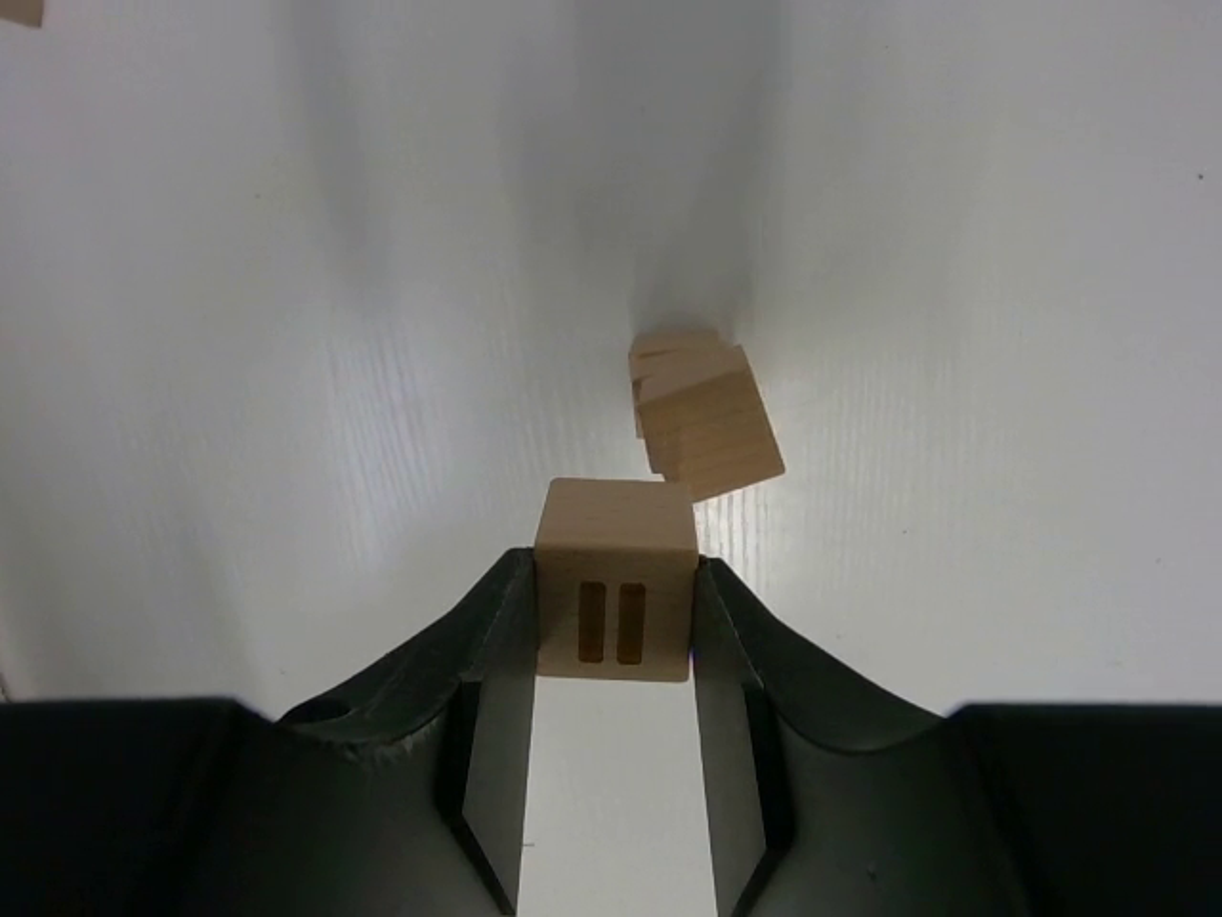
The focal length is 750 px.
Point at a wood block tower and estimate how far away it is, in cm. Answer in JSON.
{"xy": [697, 426], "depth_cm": 18.4}
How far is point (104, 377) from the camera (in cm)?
29.0
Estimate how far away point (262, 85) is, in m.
0.250
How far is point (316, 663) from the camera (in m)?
0.327
